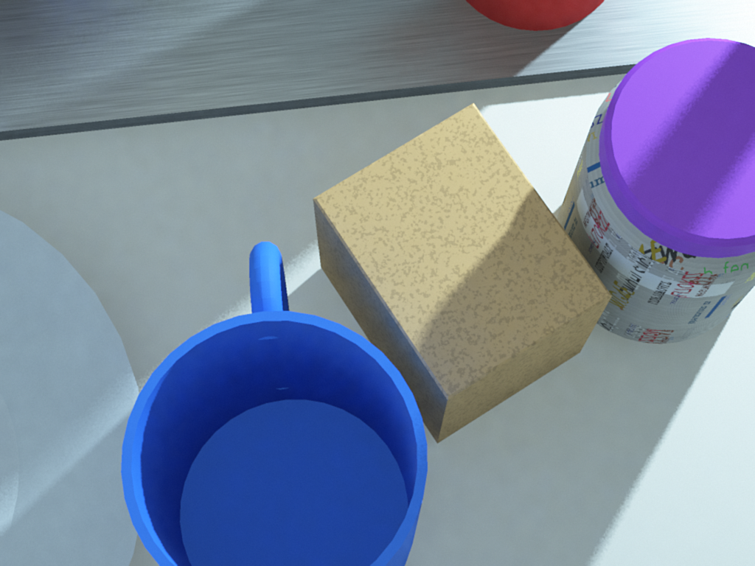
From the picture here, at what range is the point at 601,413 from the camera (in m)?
0.540

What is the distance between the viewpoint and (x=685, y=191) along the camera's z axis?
1.458ft

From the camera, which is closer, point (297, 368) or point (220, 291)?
point (297, 368)

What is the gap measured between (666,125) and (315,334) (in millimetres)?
127

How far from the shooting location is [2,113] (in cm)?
56.5

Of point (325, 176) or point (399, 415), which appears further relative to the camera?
point (325, 176)

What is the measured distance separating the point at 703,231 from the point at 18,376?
0.257 metres

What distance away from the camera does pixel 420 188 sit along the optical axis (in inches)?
19.03

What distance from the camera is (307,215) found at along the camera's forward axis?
0.563m

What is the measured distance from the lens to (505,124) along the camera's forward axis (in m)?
0.574

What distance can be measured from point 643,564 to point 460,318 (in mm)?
126

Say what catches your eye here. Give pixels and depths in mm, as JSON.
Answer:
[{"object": "mug", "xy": [275, 443], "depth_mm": 532}, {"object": "box", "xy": [457, 270], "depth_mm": 475}]

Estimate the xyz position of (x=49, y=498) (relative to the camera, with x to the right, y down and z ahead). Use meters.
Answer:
(-0.119, 0.078, 0.522)

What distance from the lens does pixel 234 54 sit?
573 millimetres

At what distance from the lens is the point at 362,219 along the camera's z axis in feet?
1.575

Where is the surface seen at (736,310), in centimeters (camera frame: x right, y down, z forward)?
(13.7, 1.1, 55.2)

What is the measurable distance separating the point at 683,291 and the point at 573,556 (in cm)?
11.2
